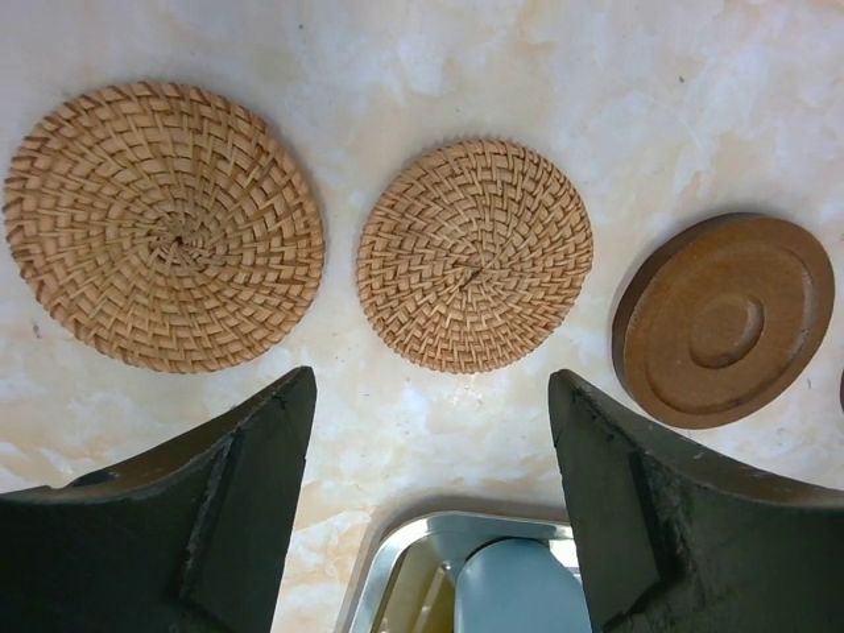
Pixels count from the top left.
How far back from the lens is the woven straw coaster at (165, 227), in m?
Approximately 0.185m.
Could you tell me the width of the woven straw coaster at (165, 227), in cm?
My estimate is 10.6cm.
